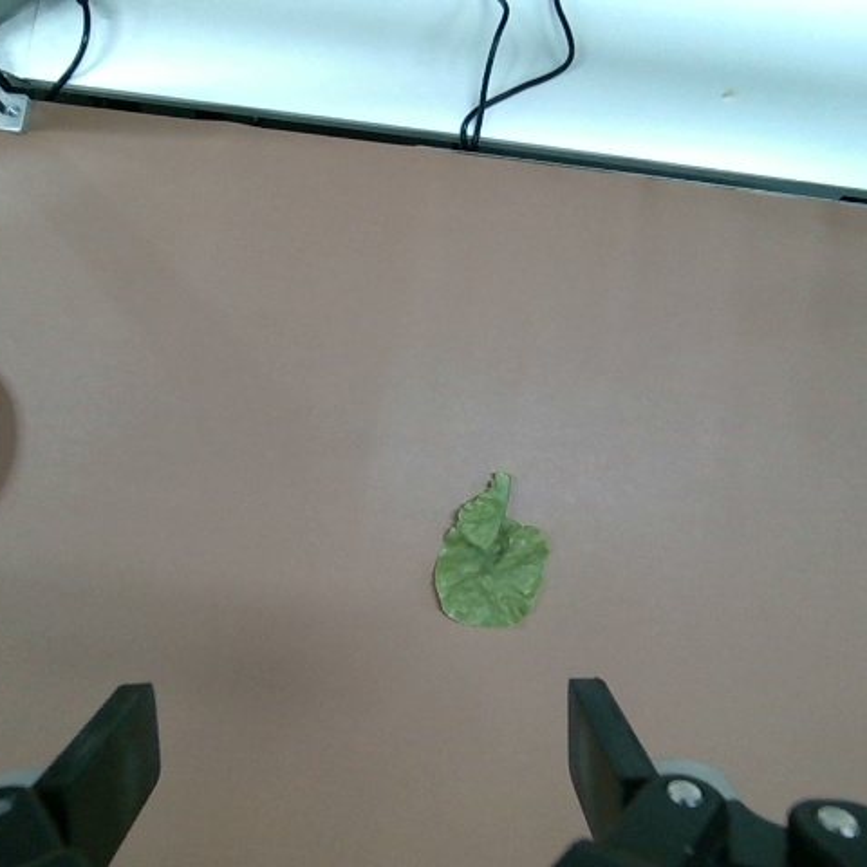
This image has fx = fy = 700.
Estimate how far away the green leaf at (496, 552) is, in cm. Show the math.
Physical span ~ 9.9 cm
Endpoints: (444, 536), (544, 567)
Span in pixels = sqrt((544 - 444)**2 + (567 - 536)**2) = 105 px
Depth = focal length * physical span / span in pixels = 700 * 9.9 / 105 = 66.0 cm
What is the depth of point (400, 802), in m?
0.645
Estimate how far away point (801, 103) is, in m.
0.711
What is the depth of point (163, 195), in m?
0.704
